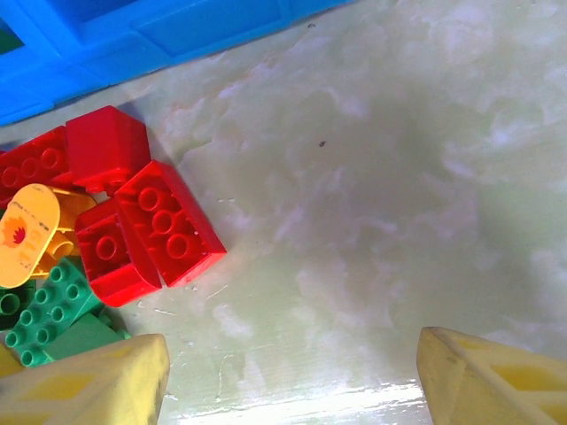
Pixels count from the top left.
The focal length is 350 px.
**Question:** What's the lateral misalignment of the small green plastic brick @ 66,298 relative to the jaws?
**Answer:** 13.0 centimeters to the left

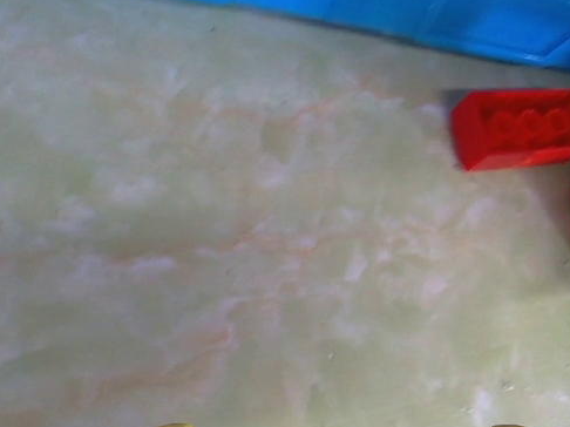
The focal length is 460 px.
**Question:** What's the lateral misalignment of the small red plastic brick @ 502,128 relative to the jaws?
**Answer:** 7.3 centimeters to the right

